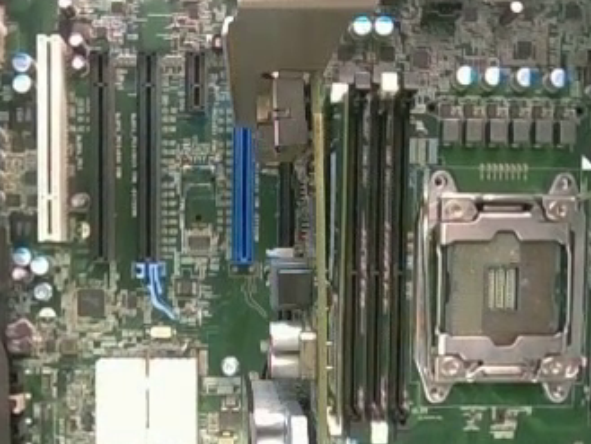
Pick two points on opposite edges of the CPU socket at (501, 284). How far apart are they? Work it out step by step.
True size ≈ 8.3 cm
Edges: (501, 195), (501, 381)
Size in pixels = 381 - 195 = 186 px
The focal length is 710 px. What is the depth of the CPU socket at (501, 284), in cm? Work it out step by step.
Distance = focal length × true size / size in pixels = 710 × 8.3 / 186 = 31.7 cm
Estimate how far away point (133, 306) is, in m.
0.313
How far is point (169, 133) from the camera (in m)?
0.310
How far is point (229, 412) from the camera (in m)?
0.317
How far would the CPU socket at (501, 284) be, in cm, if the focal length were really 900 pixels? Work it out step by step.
Distance = focal length × true size / size in pixels = 900 × 8.3 / 186 = 40.2 cm
